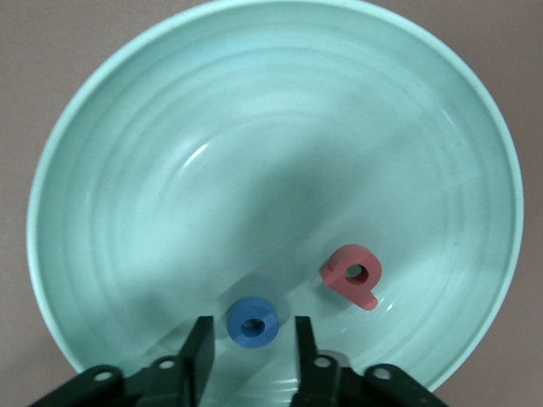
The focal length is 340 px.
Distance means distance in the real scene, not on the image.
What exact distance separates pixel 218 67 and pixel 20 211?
102 millimetres

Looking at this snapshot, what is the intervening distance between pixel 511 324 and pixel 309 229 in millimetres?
133

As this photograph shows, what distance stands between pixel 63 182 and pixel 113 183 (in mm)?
17

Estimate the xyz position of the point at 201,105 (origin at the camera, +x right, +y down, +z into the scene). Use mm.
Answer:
(-27, -38, 131)

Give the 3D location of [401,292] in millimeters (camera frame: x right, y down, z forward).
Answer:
(63, 43, 163)

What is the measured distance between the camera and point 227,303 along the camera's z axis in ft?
0.52

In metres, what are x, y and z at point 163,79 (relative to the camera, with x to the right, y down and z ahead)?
(-0.039, -0.044, 0.122)

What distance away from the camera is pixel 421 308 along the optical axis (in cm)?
16.4

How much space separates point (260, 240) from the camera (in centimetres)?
15.2

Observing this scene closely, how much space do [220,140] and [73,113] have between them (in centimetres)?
5.2

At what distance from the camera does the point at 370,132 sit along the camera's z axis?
142 millimetres

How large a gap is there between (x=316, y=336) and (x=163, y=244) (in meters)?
0.09

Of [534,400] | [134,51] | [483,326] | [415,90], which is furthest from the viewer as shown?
[534,400]

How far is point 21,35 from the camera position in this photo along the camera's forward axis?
0.409ft

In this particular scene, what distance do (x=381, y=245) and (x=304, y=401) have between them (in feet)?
0.29

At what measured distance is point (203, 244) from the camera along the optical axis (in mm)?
149

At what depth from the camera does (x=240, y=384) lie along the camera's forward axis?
0.16 meters

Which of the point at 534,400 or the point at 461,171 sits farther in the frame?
the point at 534,400

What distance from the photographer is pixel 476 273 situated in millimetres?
154

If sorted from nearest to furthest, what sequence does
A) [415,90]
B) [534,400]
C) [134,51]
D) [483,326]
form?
[134,51], [415,90], [483,326], [534,400]

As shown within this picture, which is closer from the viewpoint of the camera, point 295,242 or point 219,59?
point 219,59

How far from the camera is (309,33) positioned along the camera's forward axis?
12.1 cm
